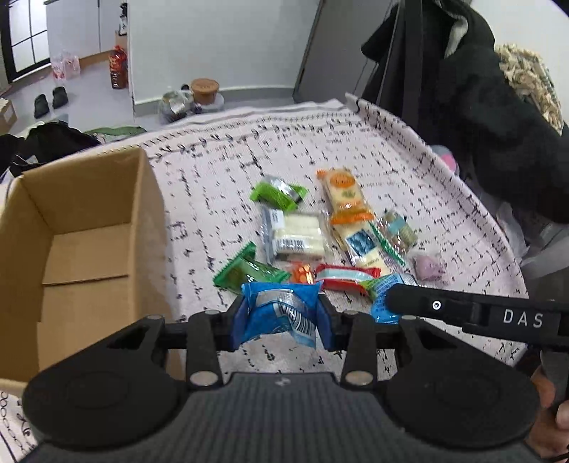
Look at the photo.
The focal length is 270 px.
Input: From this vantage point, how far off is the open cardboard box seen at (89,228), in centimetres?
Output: about 24.5cm
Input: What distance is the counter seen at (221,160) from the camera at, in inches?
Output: about 13.7in
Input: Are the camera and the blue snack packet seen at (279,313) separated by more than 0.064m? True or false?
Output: true
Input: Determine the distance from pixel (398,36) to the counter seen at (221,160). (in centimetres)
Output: about 44.8cm
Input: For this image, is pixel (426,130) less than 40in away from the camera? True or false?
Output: true
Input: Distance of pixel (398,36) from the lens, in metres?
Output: about 0.389m
